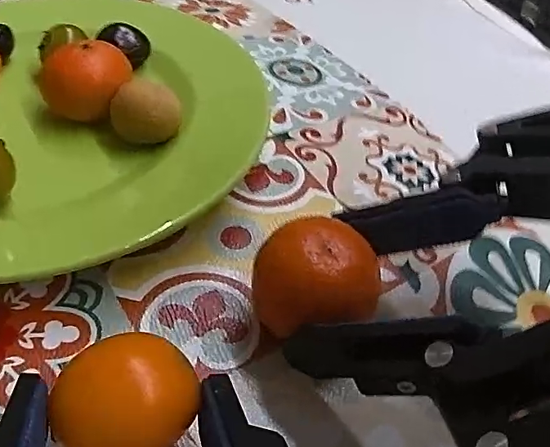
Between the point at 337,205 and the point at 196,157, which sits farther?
the point at 337,205

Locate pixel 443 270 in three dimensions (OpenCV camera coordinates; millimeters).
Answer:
(70, 17, 197)

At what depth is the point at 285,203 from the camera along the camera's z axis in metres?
0.204

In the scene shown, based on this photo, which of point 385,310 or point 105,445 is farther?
point 385,310

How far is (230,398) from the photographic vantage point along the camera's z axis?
10.7 centimetres

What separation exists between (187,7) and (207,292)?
9.36 inches

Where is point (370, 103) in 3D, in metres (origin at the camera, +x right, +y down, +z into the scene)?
(0.056, -0.066, 0.274)

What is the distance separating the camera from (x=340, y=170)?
22.7cm

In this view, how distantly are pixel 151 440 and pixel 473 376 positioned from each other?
0.074 metres

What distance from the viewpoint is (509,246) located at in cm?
21.7

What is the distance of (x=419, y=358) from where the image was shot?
11.5 cm

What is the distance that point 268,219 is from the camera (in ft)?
0.642

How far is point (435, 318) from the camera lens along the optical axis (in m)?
0.118

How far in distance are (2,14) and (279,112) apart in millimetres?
175

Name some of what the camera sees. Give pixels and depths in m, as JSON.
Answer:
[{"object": "green plate", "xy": [186, 183], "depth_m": 0.174}, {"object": "dimpled mandarin", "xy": [317, 273], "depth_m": 0.140}]

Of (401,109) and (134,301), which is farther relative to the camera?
(401,109)

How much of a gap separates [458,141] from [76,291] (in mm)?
216

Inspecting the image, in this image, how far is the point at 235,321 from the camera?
16.1 centimetres
